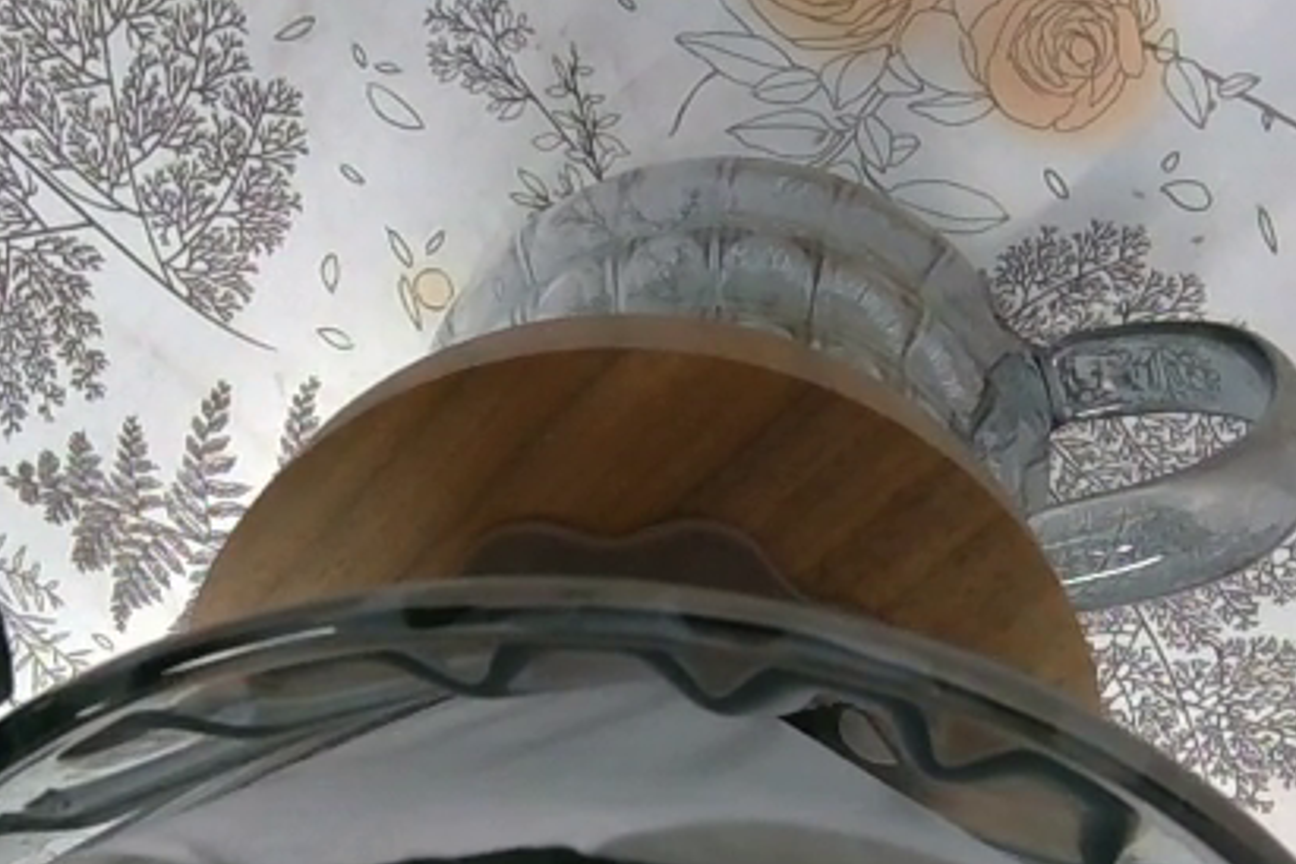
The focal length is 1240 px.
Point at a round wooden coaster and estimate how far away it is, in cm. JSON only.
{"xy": [625, 427], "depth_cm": 12.0}
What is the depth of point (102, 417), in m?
0.242
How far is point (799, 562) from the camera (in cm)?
12.3
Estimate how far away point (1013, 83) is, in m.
0.204
